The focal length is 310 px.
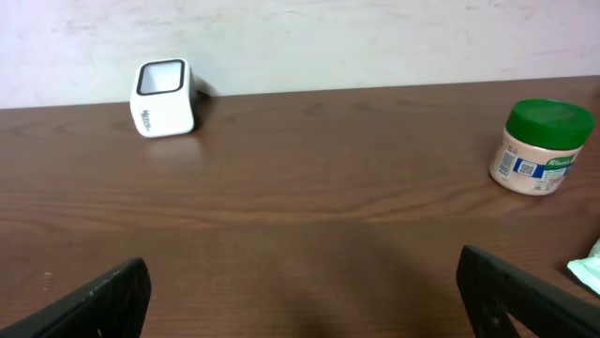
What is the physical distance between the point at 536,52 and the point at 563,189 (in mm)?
350

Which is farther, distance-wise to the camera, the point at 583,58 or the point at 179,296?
the point at 583,58

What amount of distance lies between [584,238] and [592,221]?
3.0cm

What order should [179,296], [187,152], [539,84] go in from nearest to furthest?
[179,296] → [187,152] → [539,84]

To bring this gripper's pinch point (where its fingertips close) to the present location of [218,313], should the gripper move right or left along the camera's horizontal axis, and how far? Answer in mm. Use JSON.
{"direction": "left", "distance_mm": 62}

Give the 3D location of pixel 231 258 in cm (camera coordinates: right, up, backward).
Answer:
(-6.1, -8.4, -28.2)

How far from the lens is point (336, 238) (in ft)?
0.96

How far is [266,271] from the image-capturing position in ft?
0.88

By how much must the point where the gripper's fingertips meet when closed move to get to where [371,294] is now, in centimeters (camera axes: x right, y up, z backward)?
(6.0, -6.8, -15.1)

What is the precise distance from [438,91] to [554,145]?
0.979ft

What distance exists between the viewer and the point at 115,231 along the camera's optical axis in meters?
0.32

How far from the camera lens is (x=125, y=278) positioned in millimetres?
78

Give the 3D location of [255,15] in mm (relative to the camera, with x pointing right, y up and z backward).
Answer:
(-72, 263, -523)

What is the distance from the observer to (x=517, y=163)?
1.023 feet

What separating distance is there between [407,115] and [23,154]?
59.9 cm

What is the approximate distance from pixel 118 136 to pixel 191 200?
234 millimetres

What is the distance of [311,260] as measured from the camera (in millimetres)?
275

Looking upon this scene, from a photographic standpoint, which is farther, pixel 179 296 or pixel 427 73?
pixel 427 73

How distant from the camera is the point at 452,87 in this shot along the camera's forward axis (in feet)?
1.86

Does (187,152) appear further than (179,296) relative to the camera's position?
Yes

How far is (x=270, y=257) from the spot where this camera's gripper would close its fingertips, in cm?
19.4

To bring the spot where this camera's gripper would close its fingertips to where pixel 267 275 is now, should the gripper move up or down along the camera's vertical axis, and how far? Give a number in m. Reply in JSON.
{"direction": "down", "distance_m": 0.059}

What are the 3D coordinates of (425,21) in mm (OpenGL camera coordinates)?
(221, 253, -522)

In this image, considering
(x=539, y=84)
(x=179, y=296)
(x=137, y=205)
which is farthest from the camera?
(x=539, y=84)

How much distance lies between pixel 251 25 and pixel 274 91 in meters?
0.13

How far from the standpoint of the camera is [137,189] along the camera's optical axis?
0.38 m

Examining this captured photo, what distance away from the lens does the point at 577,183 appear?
335 mm
